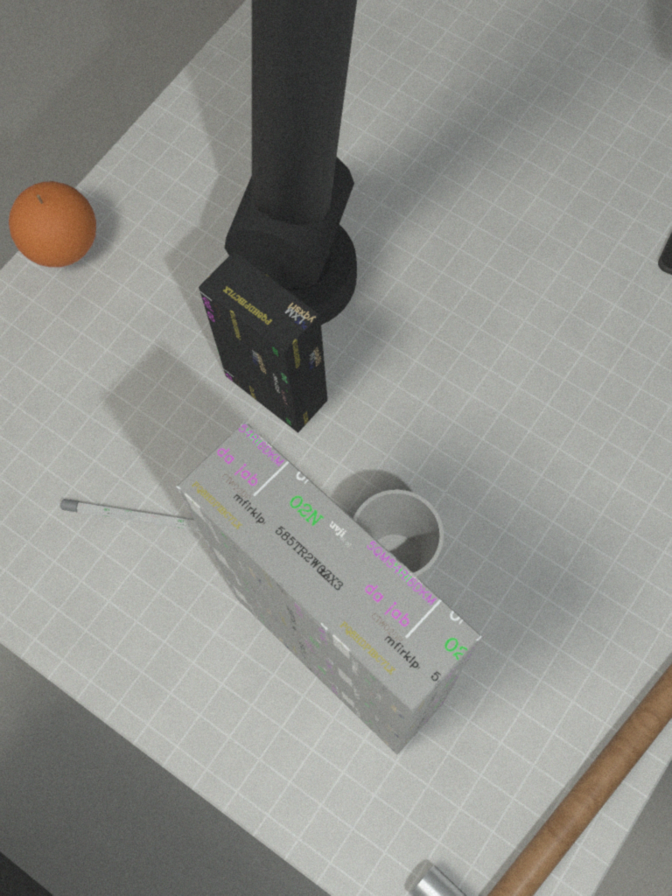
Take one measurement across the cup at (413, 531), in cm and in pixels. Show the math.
True size ≈ 6.6 cm
Opposite edges: (374, 495), (438, 554)
Size in the image = √((438 − 374)² + (554 − 495)²) = 87 px
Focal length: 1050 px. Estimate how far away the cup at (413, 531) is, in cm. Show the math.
Depth = focal length × true size / size in the image = 1050 × 6.6 / 87 = 79.7 cm
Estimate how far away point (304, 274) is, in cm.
85.2
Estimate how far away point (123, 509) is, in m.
0.878
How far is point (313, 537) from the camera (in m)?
0.568
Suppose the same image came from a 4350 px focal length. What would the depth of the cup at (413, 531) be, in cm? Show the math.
Depth = focal length × true size / size in the image = 4350 × 6.6 / 87 = 330.0 cm
